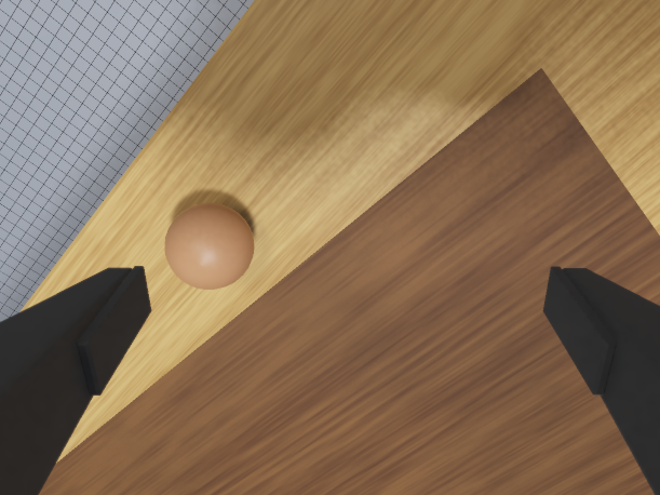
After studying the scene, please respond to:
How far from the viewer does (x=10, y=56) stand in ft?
2.837

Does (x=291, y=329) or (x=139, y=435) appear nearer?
(x=291, y=329)

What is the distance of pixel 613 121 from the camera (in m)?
0.244

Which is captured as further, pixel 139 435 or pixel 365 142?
pixel 139 435

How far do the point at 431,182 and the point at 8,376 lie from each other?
0.684 ft

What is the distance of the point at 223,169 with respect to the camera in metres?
0.260

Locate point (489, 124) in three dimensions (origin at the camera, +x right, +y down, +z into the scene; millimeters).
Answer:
(72, -56, 246)

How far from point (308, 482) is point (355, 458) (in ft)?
0.119

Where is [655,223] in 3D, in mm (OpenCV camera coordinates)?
(160, -12, 265)

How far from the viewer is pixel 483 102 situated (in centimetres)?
24.2

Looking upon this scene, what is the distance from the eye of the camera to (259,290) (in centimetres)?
28.9

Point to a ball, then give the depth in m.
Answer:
(209, 245), 0.236 m

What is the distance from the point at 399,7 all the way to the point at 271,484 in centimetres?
28.7

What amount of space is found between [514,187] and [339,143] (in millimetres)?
86

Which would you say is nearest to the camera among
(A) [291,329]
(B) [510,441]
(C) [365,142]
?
(C) [365,142]

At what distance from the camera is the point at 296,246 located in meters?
0.277

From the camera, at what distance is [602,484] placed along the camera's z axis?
0.345 meters

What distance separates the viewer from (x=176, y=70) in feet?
2.838
